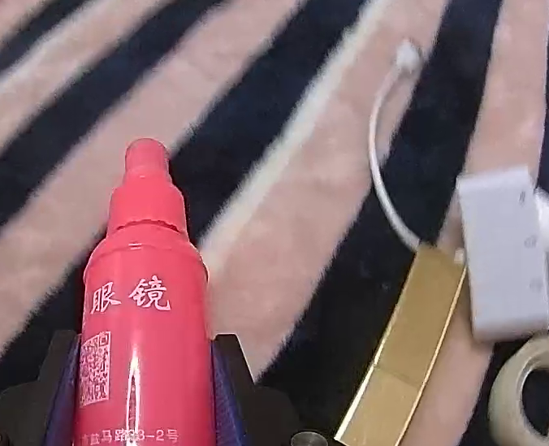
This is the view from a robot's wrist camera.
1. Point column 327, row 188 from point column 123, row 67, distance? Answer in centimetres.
~11.1 cm
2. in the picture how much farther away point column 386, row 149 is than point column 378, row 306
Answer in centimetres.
~3.5 cm
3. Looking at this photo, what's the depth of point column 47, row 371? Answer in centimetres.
~9.1 cm
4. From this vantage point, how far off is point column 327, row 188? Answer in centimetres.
~18.2 cm
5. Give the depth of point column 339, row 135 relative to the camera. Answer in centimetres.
~19.7 cm
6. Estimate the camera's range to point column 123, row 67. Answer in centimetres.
~21.5 cm
